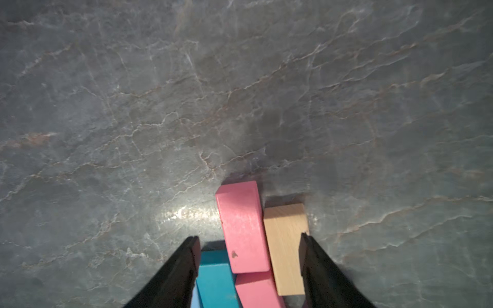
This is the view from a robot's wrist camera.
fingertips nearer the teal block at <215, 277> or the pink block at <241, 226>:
The pink block.
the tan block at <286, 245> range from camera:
0.122 meters.
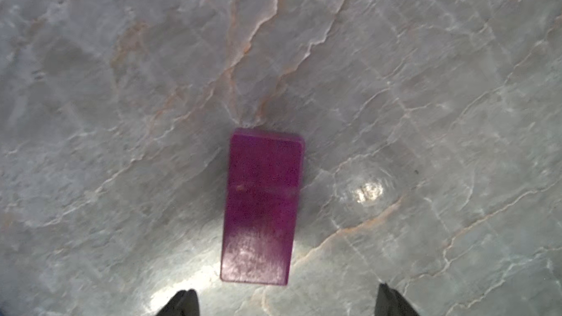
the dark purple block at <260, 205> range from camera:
0.111 meters.
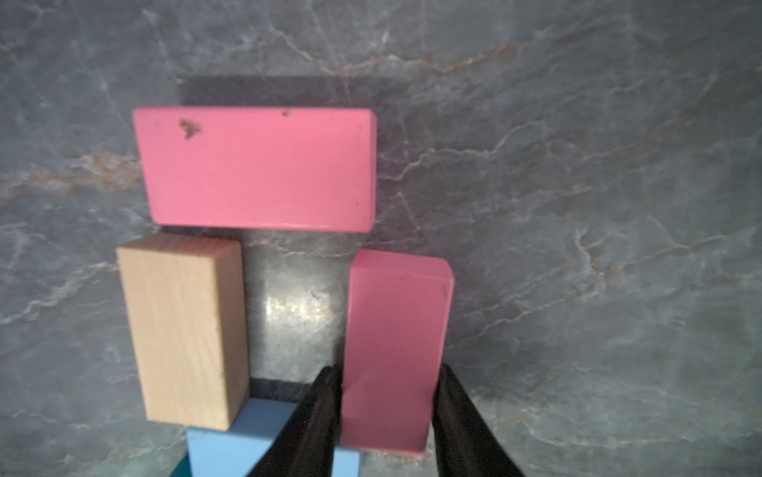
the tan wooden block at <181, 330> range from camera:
0.082 meters.
